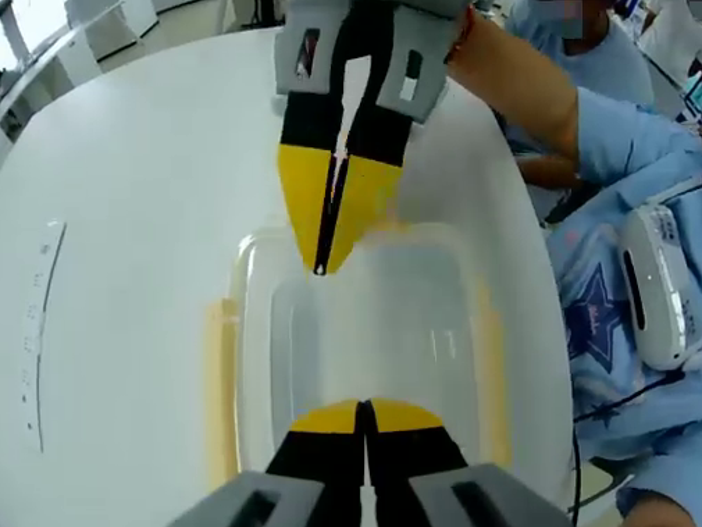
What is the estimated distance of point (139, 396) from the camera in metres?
0.180

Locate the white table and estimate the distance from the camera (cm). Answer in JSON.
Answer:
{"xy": [117, 209], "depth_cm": 25.1}

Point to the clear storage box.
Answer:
(367, 348)

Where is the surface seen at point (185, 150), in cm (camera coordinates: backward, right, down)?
(-28.2, -19.2, -13.0)

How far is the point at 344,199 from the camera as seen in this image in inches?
4.28

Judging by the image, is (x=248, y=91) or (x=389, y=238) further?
(x=248, y=91)

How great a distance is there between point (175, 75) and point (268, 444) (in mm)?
545

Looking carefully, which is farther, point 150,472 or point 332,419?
point 150,472

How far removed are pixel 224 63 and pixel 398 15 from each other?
0.417m

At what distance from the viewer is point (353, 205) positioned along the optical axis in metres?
0.109

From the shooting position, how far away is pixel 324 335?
0.210 meters

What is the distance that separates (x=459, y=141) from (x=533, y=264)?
160mm

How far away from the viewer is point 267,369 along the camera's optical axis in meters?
0.198

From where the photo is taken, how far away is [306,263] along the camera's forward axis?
0.114m

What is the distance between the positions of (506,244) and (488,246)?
21 millimetres

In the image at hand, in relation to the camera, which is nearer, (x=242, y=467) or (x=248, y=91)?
(x=242, y=467)

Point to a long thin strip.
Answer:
(38, 335)

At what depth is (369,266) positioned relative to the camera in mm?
233

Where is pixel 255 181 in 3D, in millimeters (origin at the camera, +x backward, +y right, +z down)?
(-264, -93, -79)

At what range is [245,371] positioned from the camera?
0.197 meters
